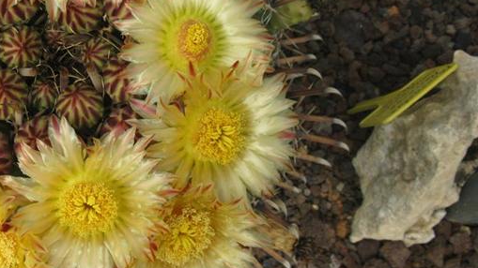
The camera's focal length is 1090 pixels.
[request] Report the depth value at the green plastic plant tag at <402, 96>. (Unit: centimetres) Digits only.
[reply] 54.4
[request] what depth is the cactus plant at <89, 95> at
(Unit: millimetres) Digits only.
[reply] 444
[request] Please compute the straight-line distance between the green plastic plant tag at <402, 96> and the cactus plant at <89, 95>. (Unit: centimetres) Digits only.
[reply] 18.5
